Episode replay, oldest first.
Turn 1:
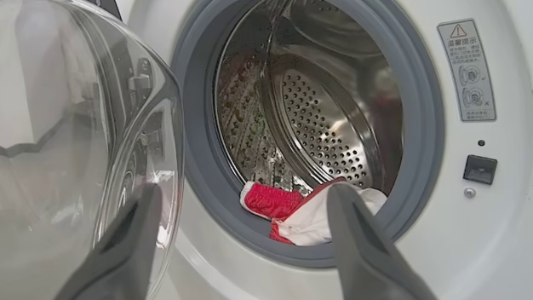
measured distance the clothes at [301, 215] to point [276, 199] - 40 millimeters
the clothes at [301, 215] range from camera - 546 millimeters
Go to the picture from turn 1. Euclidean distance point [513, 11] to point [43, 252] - 371 millimeters
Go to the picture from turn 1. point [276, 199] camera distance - 562 millimeters
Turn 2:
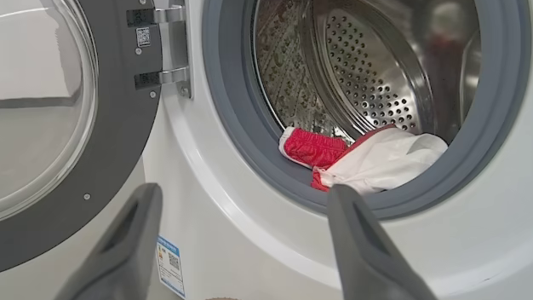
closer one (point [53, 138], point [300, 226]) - Point [53, 138]
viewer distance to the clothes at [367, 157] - 488 millimeters
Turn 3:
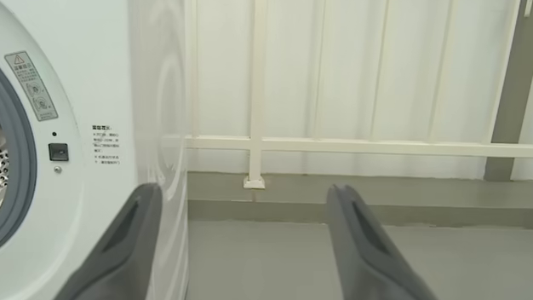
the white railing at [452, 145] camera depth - 1542 millimeters
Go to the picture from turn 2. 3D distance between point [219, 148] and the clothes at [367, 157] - 191 millimeters
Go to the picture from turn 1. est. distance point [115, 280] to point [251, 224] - 476 millimeters
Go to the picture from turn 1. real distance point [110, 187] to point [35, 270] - 87 millimeters
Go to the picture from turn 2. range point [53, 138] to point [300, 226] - 302 millimeters
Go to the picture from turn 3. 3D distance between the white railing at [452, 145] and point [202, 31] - 975 millimeters
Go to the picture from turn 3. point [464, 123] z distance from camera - 1648 millimeters
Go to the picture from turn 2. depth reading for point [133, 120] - 512 millimeters
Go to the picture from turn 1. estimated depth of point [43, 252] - 278 millimeters
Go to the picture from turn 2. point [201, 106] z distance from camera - 554 millimeters
